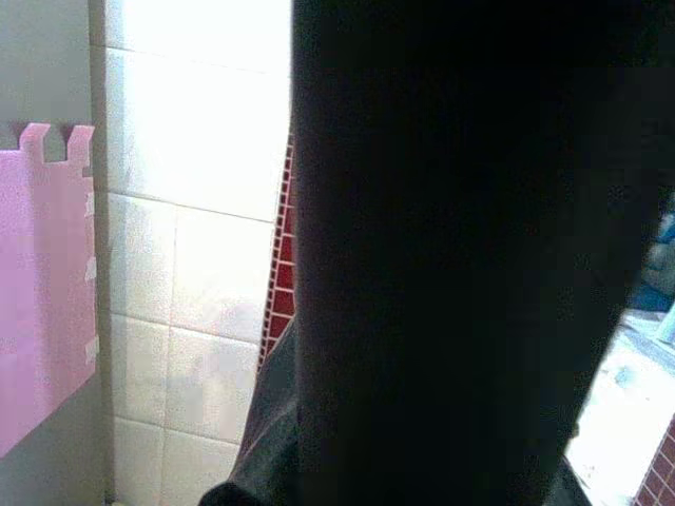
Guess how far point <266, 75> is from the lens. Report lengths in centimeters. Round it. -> ~67 centimeters
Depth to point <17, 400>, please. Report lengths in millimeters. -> ~533 millimeters
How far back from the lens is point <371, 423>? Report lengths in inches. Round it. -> ~3 inches
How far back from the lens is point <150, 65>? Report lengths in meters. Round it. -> ~0.68 meters
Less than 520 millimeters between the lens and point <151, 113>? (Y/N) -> N
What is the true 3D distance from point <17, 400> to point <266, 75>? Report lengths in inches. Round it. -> ~22 inches
